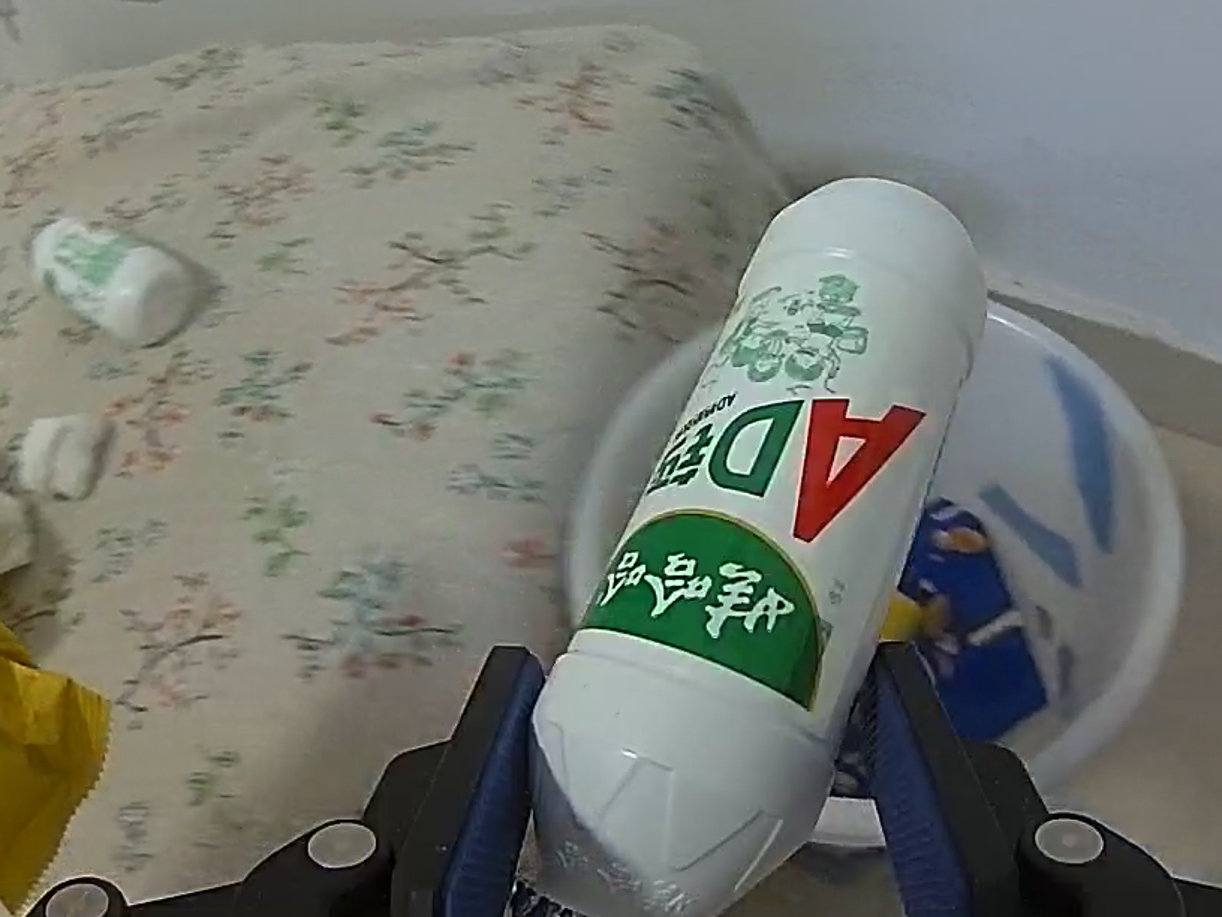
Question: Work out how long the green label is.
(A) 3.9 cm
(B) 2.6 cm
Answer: B

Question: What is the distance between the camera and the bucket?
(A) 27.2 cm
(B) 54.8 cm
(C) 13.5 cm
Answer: A

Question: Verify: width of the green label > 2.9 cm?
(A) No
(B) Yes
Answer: A

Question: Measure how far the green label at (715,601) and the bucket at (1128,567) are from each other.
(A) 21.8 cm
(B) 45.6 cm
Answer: A

